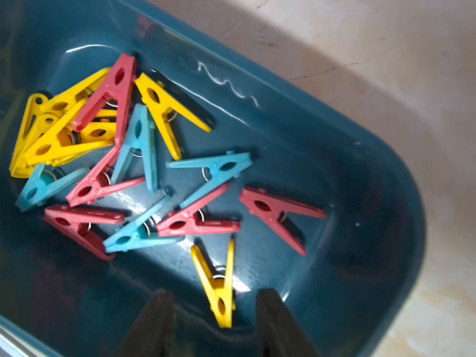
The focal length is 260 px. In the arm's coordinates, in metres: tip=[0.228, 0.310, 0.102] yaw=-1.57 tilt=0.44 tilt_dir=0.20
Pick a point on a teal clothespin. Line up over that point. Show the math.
Teal clothespin: at (225, 167)
Where the gripper would land: (223, 239)
Gap right in the picture ≈ 0.002 m
Gap up in the picture ≈ 0.047 m
Picture right, in the arm's axes = (cos(yaw), sin(yaw)) = (cos(-1.57), sin(-1.57)) = (0.001, -1.000)
Picture up, in the arm's axes = (-sin(yaw), cos(yaw)) = (1.000, 0.001)
Move = gap right × picture right + gap up × picture up = 0.002 × (0.001, -1.000) + 0.047 × (1.000, 0.001) = (0.047, -0.002) m
Target = tip + move = (0.228, 0.310) + (0.047, -0.002) = (0.275, 0.308) m
Distance to move = √(0.047² + (-0.002)²) = 0.047 m
Lined up to begin with (within 0.02 m)? 0.047 ≥ 0.02, so no
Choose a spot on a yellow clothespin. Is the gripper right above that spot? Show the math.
Yellow clothespin: at (161, 104)
Where the gripper would land: (223, 239)
Gap right in the picture ≈ -0.040 m
Gap up in the picture ≈ 0.086 m
Picture right, in the arm's axes = (cos(yaw), sin(yaw)) = (cos(-1.57), sin(-1.57)) = (0.001, -1.000)
Picture up, in the arm's axes = (-sin(yaw), cos(yaw)) = (1.000, 0.001)
Move = gap right × picture right + gap up × picture up = -0.040 × (0.001, -1.000) + 0.086 × (1.000, 0.001) = (0.086, 0.040) m
Target = tip + move = (0.228, 0.310) + (0.086, 0.040) = (0.314, 0.350) m
Distance to move = √(0.086² + 0.040²) = 0.095 m
Lined up (within 0.02 m)? 0.095 ≥ 0.02, so no
